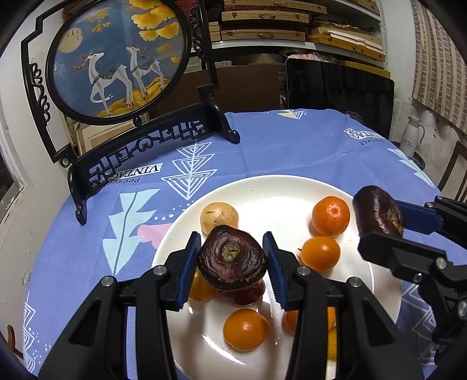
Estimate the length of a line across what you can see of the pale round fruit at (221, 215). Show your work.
Physical span ≈ 4.2 cm
Endpoints: (200, 222), (237, 211)
Span in pixels = √((237 − 200)² + (222 − 211)²) = 39 px
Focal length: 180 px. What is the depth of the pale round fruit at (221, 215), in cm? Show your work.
Depth = focal length × physical span ÷ span in pixels = 180 × 4.2 ÷ 39 = 19.4 cm
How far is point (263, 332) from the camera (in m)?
0.103
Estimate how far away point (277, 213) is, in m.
0.217
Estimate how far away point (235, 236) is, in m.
0.108
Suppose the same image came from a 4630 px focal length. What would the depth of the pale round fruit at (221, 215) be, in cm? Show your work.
Depth = focal length × physical span ÷ span in pixels = 4630 × 4.2 ÷ 39 = 498.6 cm
